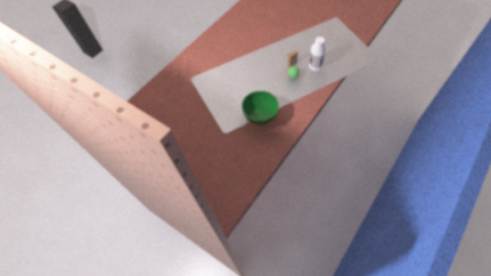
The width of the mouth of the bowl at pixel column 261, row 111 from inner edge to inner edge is 12 centimetres.
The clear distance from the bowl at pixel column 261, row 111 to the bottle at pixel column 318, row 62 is 23 centimetres.
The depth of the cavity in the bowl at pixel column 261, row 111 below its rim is 6 centimetres.
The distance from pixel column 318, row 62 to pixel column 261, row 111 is 28 centimetres.
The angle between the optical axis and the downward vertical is 32°.
